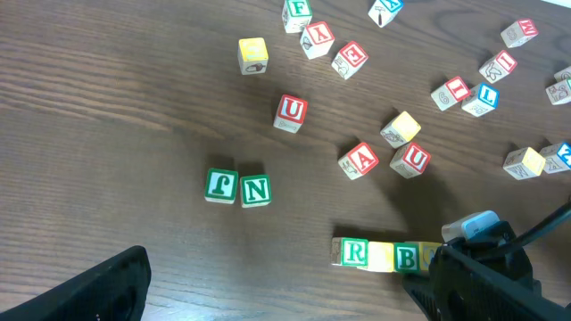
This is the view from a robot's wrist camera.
Q1. Which way is the skewed yellow cube at (x=252, y=52) from the fingertips, left or right, and how far (meters)?
A1. Left 0.040 meters

Q2. left/right distance from the fingertips to the red-lettered cube at (x=359, y=160)
(Unit: meters)
A2. Right 0.083 meters

Q3. Depth of the red-lettered cube at (x=359, y=160) from the viewer (meters)?
A3. 0.331 meters

Q4. Report the skewed yellow cube at (x=252, y=52)'s offset above or below the gripper's aim line in the gripper's own frame. (Unit: meters)
A4. Up 0.037 meters

Q5. What distance along the pointing axis separates the jaws from the skewed yellow cube at (x=252, y=52) (meters)?
A5. 0.289 meters

